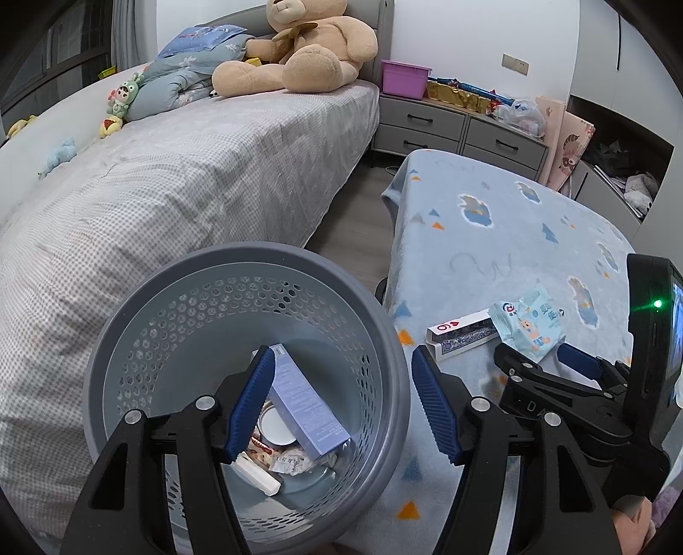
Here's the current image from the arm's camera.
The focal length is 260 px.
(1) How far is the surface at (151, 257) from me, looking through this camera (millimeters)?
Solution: 254
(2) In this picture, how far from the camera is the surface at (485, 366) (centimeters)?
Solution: 18.9
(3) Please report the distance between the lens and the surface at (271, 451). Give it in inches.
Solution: 11.9
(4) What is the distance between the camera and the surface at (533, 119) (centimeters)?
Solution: 85.1
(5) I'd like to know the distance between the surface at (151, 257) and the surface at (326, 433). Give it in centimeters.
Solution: 28.8
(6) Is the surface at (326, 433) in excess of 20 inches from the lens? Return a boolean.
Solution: False
